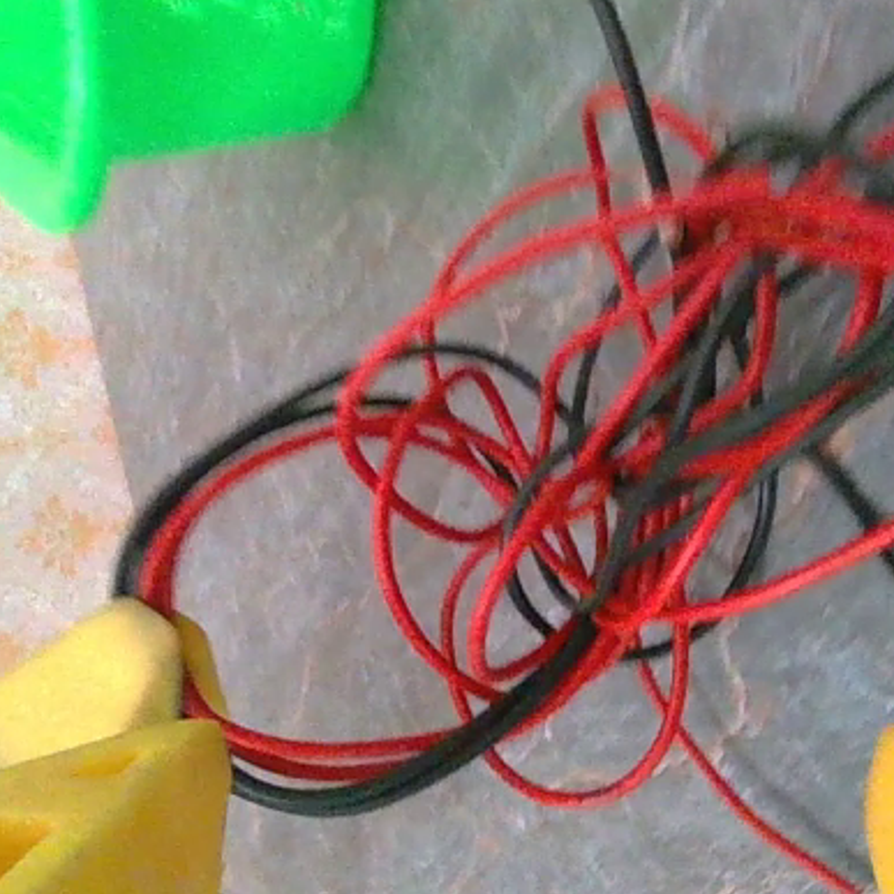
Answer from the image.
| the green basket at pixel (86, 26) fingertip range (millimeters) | 196 |
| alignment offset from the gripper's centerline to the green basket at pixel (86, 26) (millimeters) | left: 105, up: 66 |
